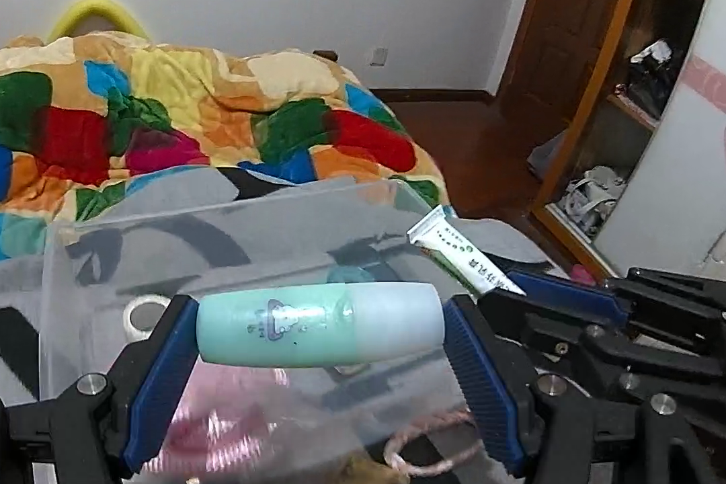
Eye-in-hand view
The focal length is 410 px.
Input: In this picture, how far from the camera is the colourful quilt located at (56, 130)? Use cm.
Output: About 54.0 cm.
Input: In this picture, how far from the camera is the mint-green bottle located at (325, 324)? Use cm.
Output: About 10.7 cm.
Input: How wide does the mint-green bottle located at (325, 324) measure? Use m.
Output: I'd put it at 0.023 m.
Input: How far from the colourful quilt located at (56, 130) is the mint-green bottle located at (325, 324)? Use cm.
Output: Estimated: 61.6 cm.
